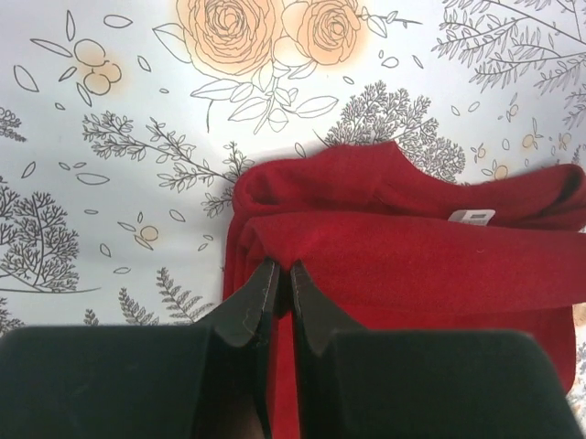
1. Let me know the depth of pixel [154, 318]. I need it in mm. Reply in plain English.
Roughly 174 mm from the viewpoint.
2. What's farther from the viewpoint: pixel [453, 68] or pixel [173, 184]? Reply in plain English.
Pixel [453, 68] sits farther back.
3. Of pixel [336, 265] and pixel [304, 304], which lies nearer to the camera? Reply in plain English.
Pixel [304, 304] is closer to the camera.
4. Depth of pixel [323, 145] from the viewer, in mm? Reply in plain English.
It's roughly 167 mm from the lens.
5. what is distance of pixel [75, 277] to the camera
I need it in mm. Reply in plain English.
I'd estimate 153 mm.
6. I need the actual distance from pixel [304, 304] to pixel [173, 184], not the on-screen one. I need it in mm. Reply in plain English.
approx 85 mm
